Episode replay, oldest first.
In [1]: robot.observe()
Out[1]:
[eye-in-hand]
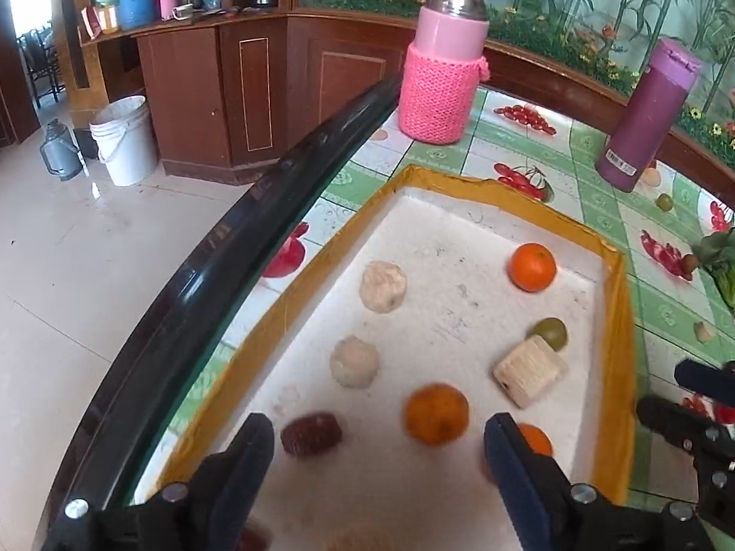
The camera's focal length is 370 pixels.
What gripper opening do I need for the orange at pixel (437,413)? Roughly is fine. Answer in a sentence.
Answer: I'd estimate 0.03 m.
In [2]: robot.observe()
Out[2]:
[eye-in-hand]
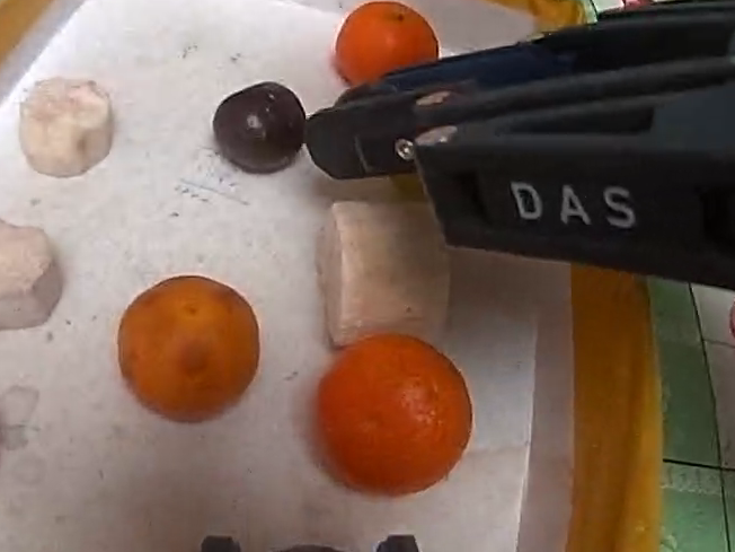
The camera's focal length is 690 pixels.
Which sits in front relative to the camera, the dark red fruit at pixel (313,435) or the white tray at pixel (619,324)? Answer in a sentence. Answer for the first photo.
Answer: That would be the dark red fruit.
